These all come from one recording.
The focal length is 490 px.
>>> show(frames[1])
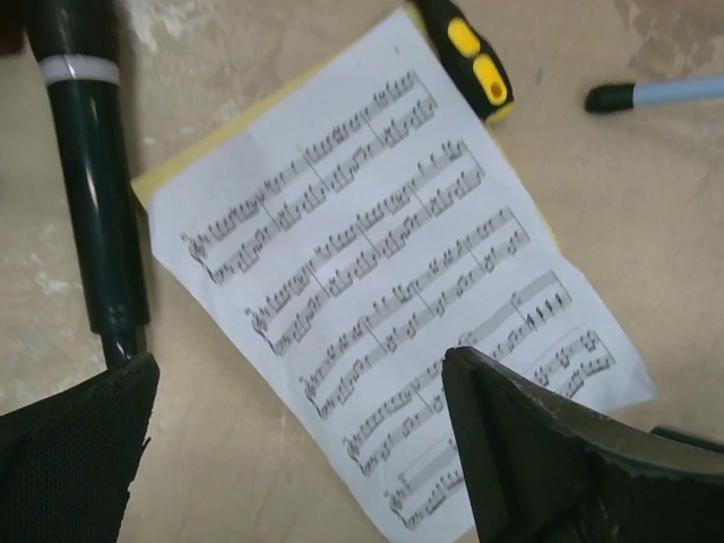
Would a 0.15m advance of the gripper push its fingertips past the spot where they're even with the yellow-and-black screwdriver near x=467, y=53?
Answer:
No
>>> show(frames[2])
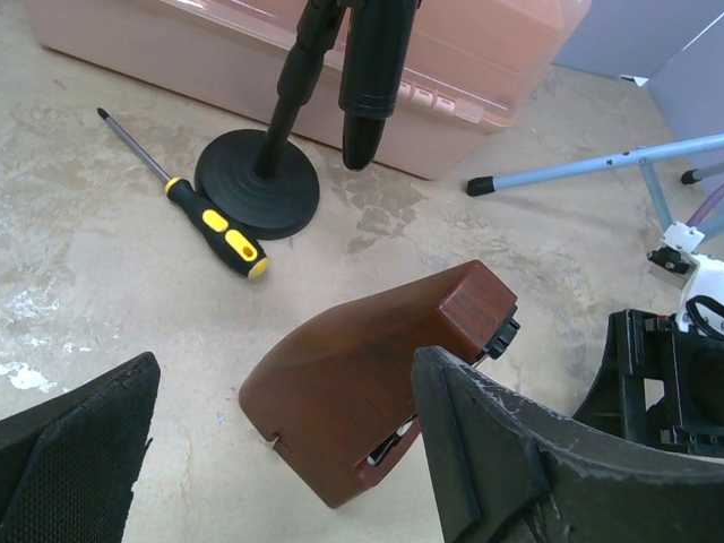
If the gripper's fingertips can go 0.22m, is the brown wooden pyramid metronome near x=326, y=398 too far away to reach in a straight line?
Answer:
No
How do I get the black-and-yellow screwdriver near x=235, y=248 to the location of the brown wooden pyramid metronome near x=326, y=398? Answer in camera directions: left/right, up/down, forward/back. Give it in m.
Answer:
Right: 0.066m, down: 0.087m and back: 0.099m
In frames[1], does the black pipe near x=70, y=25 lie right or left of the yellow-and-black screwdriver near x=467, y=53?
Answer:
Left
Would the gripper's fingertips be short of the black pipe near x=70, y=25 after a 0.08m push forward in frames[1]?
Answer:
Yes
